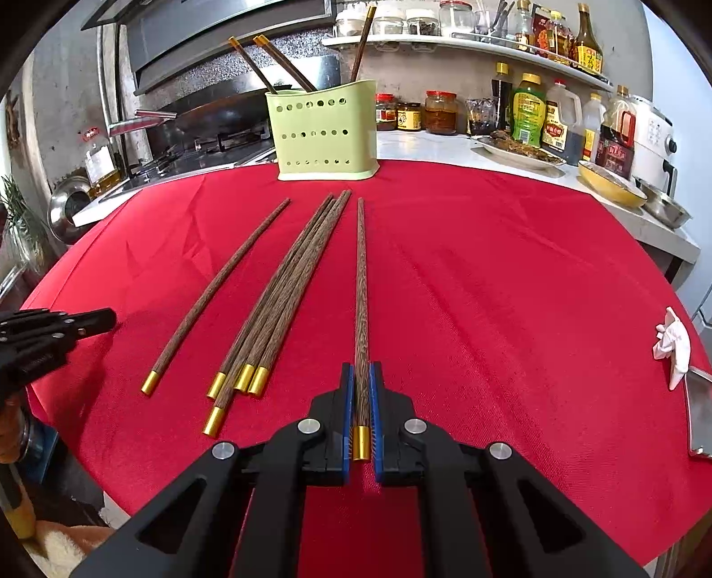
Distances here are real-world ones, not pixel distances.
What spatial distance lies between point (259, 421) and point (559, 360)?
168 mm

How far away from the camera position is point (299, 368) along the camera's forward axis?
13.8 cm

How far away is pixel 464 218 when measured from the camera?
0.824 feet

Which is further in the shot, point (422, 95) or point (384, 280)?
point (422, 95)

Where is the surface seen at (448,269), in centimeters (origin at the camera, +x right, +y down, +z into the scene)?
(6.7, -1.5, 19.3)

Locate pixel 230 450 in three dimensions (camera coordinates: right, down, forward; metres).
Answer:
(-0.033, 0.042, 0.059)

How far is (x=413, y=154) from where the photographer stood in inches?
18.40

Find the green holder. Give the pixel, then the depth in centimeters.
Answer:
(325, 131), 31.1 centimeters

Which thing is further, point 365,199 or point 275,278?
point 365,199

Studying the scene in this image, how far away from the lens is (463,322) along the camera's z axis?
155 millimetres

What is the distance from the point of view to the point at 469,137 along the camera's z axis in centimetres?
66.9

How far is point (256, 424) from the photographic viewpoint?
0.375ft

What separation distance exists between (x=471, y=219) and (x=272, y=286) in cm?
19.5

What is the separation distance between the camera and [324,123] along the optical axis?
0.994 ft

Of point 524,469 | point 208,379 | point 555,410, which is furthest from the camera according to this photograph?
point 208,379

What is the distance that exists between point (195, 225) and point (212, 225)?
0.104 feet

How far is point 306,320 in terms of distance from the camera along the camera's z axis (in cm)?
16.4

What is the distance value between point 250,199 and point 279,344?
248mm

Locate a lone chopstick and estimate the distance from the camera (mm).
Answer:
[213, 286], 191 mm
